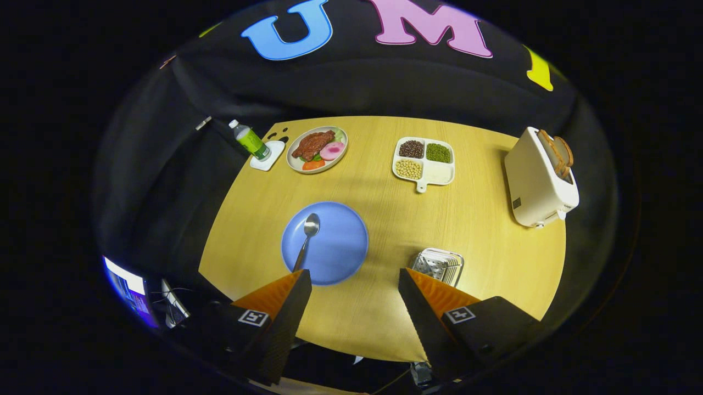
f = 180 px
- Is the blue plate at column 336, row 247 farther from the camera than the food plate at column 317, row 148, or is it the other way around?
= food plate
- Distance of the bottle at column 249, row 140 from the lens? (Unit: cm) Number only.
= 49.2
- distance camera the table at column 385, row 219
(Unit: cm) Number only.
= 38.9
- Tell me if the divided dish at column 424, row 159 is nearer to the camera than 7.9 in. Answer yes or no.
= no
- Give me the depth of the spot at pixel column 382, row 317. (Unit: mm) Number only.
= 286
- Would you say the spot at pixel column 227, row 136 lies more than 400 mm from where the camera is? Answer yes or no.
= yes
